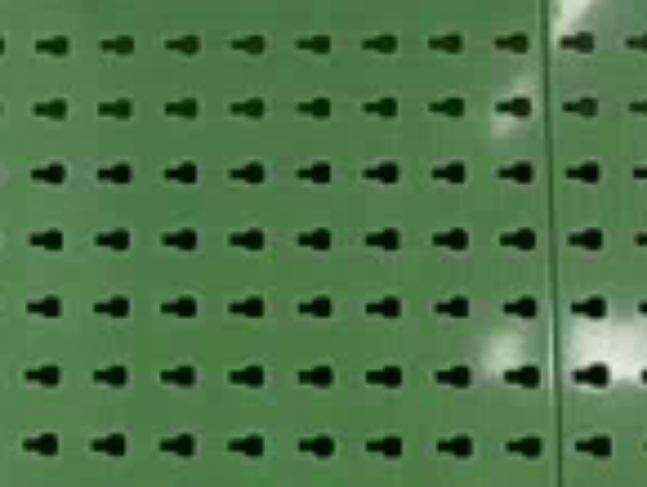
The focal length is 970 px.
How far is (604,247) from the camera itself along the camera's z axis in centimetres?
66.8

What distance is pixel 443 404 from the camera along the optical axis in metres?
0.65

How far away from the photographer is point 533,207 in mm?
669

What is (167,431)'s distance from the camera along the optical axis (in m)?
0.64

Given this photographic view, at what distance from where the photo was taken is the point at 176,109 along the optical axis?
0.68m

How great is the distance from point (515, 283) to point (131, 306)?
0.26 meters

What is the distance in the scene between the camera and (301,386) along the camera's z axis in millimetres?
645

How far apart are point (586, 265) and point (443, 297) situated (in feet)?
0.33

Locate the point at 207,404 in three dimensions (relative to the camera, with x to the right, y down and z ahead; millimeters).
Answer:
(-78, 107, 641)

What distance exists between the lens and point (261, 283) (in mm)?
653

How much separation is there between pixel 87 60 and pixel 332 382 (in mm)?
282

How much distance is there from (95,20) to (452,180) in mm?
276

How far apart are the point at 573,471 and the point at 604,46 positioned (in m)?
0.29

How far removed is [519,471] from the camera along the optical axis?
646 millimetres

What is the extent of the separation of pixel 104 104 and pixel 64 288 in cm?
13.1

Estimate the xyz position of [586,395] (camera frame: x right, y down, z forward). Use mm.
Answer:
(174, 101, 654)

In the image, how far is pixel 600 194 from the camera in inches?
26.46

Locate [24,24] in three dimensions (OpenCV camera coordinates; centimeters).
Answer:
(-21.3, -15.6, 67.0)
